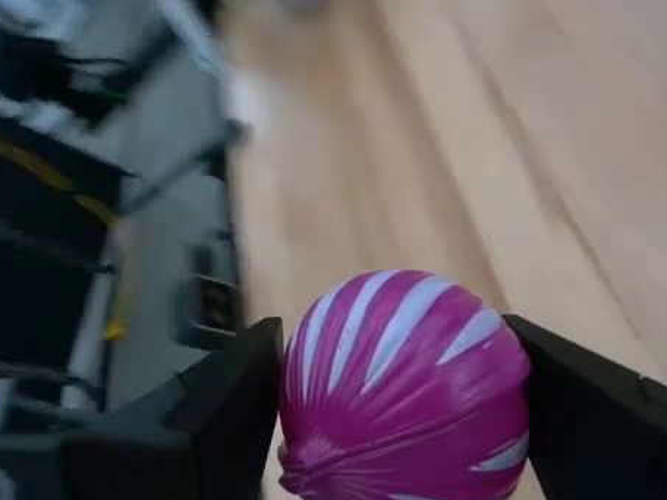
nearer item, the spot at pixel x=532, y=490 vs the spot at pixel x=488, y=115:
The spot at pixel x=532, y=490
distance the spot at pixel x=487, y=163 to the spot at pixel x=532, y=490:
17.4cm
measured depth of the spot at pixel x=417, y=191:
30.5cm
